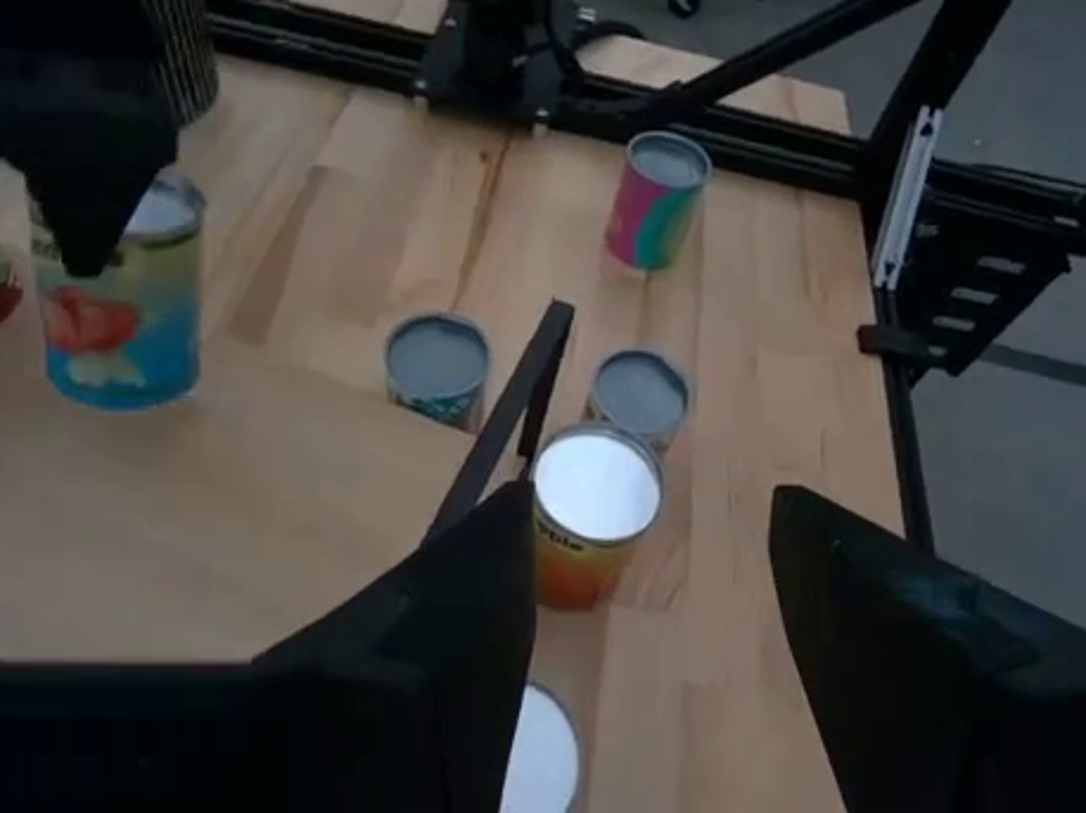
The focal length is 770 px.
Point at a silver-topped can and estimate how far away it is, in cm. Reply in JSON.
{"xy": [437, 359], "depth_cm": 46.7}
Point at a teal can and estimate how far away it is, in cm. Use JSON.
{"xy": [122, 314], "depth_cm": 34.4}
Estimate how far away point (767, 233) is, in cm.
68.1
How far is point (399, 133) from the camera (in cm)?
65.7
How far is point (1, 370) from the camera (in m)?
0.412
